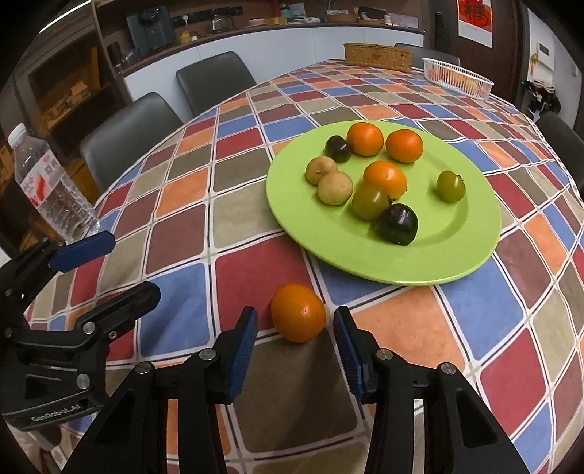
the loose orange grasp width - 2.9 cm
direct distance the loose orange seen at (x=298, y=317)–the green plate seen at (x=365, y=255) - 5.8 cm
farther from lens, the green plate or the loose orange - the green plate
